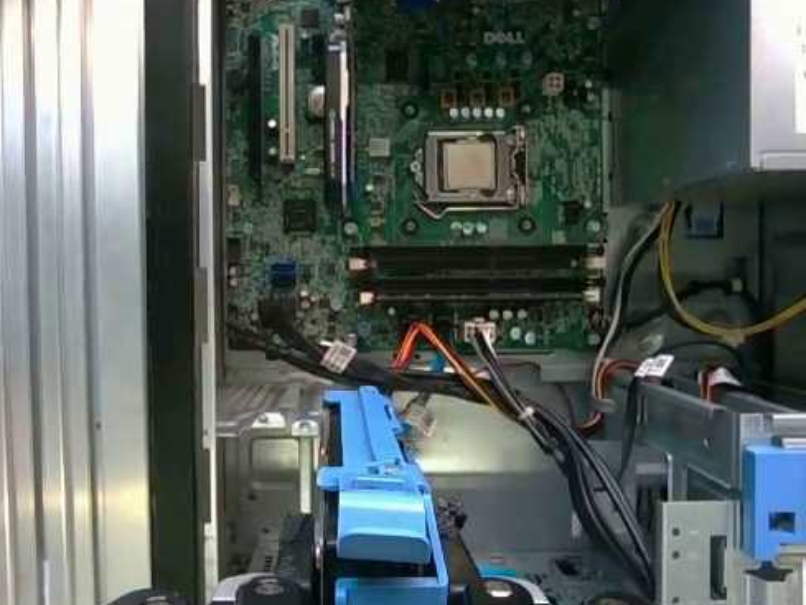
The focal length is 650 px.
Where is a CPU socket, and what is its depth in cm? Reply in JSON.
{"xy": [468, 165], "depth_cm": 41.5}
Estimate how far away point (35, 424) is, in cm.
44.7
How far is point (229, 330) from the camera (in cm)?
39.6
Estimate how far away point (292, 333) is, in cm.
36.1
